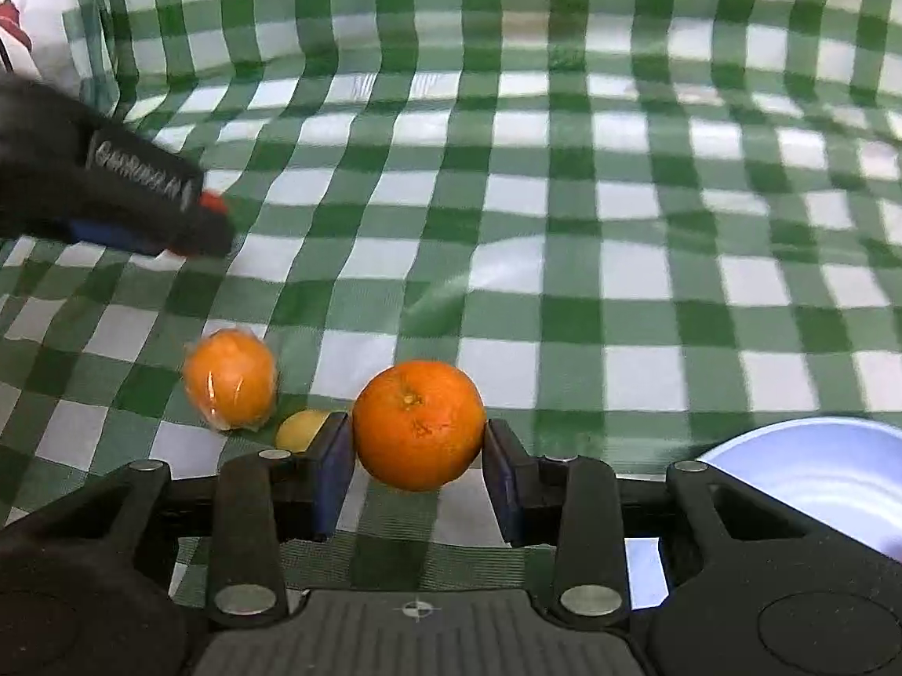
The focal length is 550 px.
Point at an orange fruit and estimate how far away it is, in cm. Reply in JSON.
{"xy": [417, 419], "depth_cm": 12.8}
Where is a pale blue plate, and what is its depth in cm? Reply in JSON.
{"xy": [871, 479], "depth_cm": 14.0}
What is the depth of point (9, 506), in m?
0.168
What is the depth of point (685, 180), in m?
0.266
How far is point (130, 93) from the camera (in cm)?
37.4
